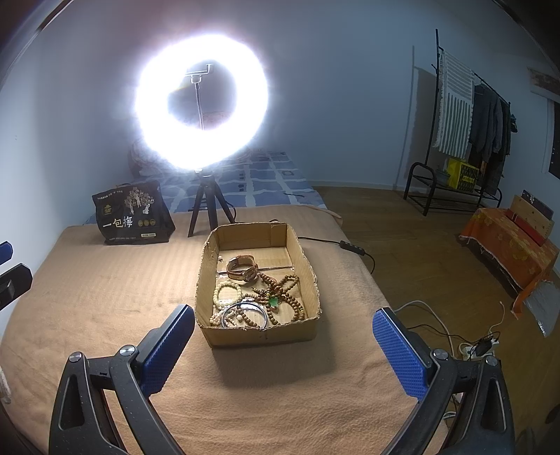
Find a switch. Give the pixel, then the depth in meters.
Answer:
(350, 245), 0.516 meters

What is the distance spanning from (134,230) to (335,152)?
165.3 centimetres

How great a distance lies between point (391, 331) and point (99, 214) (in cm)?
68.1

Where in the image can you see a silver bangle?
(249, 315)

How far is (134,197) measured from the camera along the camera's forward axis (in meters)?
0.456

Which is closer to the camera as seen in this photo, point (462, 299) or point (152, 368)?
point (152, 368)

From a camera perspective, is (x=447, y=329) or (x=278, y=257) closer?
(x=278, y=257)

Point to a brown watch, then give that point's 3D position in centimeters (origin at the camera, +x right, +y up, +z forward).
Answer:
(242, 268), at (-7.7, -5.2, 42.8)

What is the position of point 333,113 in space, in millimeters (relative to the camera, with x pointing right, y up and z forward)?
(432, 1044, 1495)

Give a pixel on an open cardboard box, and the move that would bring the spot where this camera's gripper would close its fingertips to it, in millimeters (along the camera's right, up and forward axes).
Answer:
[207,280], offset (-127, -29, 223)

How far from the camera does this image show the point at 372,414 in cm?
19.8

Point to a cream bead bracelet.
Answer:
[228, 292]

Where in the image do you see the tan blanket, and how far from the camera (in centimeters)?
(105, 287), 35.0 centimeters

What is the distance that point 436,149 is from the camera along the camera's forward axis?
4.441 ft

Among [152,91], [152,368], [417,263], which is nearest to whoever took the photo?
[152,368]

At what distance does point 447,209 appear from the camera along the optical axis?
5.440ft

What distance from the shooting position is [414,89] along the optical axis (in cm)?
136.9

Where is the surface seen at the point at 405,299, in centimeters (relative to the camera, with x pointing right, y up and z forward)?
(54.0, -24.9, 80.2)

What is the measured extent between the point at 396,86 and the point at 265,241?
6.489 ft

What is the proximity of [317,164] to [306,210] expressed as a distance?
3.942 feet

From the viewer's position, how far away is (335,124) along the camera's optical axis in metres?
1.549

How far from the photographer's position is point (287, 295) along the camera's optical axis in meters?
0.358

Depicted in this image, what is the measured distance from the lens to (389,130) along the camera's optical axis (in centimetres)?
160.5
